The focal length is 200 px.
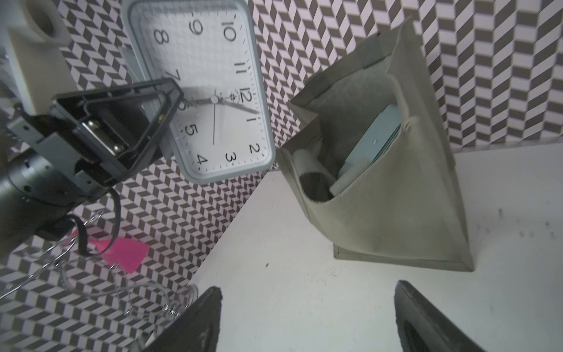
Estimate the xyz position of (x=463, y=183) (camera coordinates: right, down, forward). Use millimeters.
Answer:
(363, 1, 418)

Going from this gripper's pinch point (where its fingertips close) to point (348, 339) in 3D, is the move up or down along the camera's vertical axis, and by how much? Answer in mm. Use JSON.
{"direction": "down", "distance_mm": 193}

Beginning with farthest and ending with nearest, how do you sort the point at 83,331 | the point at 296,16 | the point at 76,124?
the point at 83,331 > the point at 296,16 > the point at 76,124

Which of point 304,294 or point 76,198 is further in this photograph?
point 304,294

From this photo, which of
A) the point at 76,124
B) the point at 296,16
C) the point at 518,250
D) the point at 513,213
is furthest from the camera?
the point at 296,16

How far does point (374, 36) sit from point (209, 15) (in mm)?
246

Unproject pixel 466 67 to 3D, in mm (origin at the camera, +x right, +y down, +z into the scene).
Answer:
(337, -209, 380)

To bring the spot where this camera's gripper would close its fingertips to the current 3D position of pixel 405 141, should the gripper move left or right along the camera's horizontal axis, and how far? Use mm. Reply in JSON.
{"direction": "right", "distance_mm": 89}

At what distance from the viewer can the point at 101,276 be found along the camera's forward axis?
0.549m

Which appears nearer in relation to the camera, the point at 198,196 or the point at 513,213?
the point at 513,213

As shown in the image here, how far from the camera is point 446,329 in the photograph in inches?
2.53

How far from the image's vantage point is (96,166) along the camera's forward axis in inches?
6.28

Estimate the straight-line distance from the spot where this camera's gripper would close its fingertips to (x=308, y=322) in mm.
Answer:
346

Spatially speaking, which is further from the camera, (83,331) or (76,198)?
(83,331)

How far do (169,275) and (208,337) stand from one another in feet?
2.424

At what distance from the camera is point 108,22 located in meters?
0.569

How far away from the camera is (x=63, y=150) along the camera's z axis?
0.473 ft

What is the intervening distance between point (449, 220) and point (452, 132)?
1.153 feet

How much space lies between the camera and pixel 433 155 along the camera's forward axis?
0.565 feet

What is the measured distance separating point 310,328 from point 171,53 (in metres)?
0.433

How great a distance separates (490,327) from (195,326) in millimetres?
372

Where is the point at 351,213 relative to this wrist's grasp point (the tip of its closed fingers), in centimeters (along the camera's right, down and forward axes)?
(5.6, -2.1, 10.9)

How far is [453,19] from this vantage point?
34.6 centimetres

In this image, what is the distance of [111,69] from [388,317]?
0.892 meters

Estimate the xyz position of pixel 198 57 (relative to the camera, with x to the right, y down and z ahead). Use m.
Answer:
(-0.086, -0.106, 0.180)

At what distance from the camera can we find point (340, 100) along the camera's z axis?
39.0cm

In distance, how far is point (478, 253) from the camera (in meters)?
0.319
